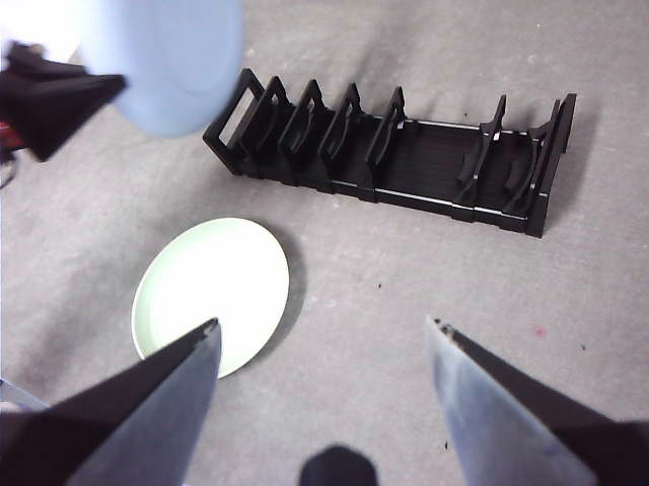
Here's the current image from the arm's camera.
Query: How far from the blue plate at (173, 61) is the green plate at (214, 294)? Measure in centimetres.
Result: 27.5 cm
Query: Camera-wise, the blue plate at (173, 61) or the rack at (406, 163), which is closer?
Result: the blue plate
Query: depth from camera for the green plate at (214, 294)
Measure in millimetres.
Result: 547 mm
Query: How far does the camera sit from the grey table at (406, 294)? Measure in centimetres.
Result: 47.5 cm
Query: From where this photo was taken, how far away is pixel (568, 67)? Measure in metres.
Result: 0.534 m
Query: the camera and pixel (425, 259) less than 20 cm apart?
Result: no
